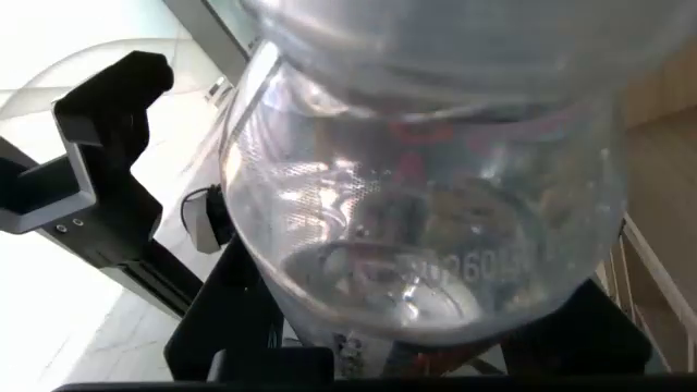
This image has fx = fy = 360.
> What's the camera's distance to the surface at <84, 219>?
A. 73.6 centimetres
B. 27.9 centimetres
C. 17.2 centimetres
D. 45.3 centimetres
B. 27.9 centimetres
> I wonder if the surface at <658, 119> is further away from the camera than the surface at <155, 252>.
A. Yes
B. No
A. Yes
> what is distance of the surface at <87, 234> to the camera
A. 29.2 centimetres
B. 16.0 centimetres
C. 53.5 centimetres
A. 29.2 centimetres
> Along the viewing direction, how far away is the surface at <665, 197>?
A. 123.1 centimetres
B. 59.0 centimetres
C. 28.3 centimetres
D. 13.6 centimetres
B. 59.0 centimetres
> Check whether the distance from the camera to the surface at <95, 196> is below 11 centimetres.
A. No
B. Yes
A. No
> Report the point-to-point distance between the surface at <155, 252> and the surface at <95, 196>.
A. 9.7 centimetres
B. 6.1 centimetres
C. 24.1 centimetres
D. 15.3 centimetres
A. 9.7 centimetres
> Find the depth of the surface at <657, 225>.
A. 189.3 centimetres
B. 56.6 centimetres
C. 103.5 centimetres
B. 56.6 centimetres
